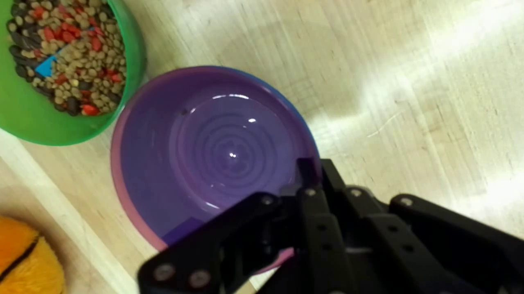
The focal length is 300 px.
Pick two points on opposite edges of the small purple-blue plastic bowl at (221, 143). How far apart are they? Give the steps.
Physical size ≈ 10.6 cm
Opposite edges: (114, 182), (293, 107)
Size in the image = √((293 − 114)² + (182 − 107)²) = 194 px
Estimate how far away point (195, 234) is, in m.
0.10
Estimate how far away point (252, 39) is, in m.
0.21
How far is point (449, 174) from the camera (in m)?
0.23
